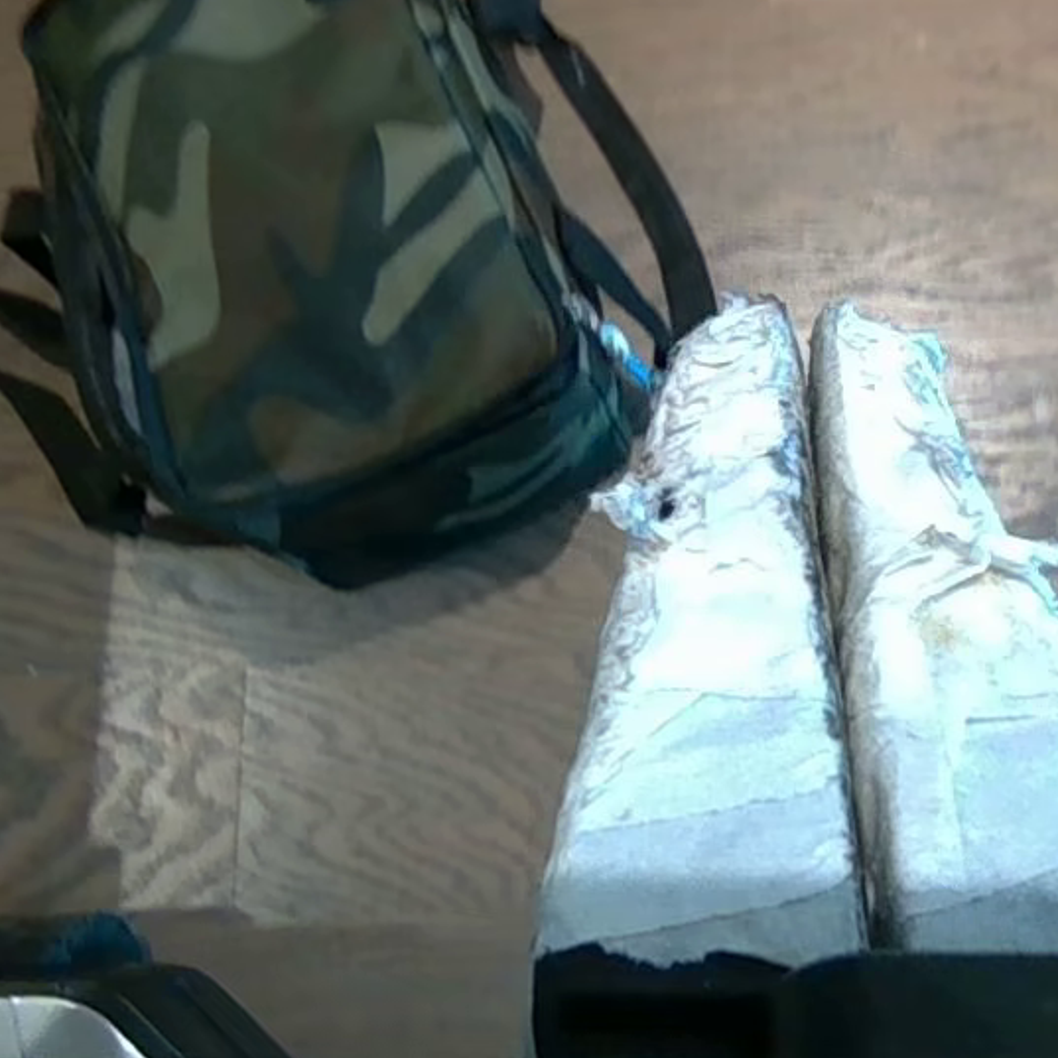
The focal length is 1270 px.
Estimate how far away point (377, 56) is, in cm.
56.1
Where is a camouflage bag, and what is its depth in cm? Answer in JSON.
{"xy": [331, 337], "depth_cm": 53.3}
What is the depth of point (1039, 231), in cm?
69.9
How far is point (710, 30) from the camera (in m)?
0.745
